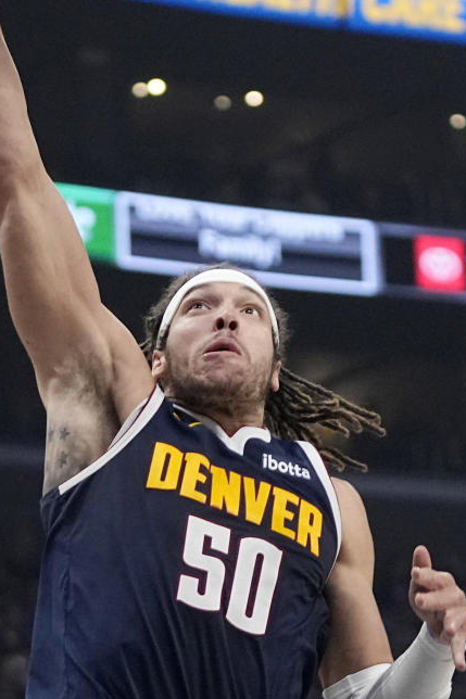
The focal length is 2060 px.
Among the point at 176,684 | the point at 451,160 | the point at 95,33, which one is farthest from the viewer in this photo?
the point at 451,160

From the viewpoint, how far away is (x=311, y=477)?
379 centimetres

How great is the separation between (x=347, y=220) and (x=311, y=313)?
2.54m

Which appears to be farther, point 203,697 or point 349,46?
point 349,46

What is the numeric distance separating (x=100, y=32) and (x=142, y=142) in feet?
11.0

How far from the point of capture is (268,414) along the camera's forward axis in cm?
422

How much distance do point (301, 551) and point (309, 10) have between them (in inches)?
745

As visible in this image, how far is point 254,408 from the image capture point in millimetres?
3791

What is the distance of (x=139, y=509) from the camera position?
3512 millimetres

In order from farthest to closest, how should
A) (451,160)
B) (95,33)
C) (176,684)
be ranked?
(451,160), (95,33), (176,684)

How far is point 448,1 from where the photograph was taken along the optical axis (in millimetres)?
22536

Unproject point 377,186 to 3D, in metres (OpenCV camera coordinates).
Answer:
(1.84, -2.08, 26.45)

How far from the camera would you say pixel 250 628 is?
351 cm

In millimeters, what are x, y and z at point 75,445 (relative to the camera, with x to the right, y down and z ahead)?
(-272, 166, 3565)

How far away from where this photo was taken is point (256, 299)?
3.83 meters

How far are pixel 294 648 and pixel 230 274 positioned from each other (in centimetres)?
72

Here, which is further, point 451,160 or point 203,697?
point 451,160

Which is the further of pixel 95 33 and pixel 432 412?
pixel 432 412

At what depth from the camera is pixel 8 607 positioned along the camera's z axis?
19.6 m

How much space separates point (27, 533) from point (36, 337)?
63.9ft

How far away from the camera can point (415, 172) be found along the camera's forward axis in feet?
92.4

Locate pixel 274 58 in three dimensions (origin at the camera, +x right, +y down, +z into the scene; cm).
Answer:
(48, -334, 2398)

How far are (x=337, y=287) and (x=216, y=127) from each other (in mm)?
5726
